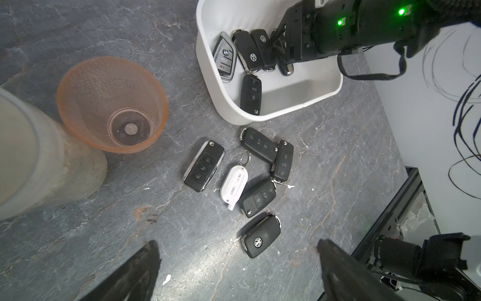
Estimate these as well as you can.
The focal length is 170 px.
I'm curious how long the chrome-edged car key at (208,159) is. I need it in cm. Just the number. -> 6.5
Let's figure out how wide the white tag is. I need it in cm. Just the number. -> 3.0
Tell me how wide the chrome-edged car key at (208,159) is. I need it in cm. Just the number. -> 3.2
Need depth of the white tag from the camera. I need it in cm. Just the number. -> 24.5
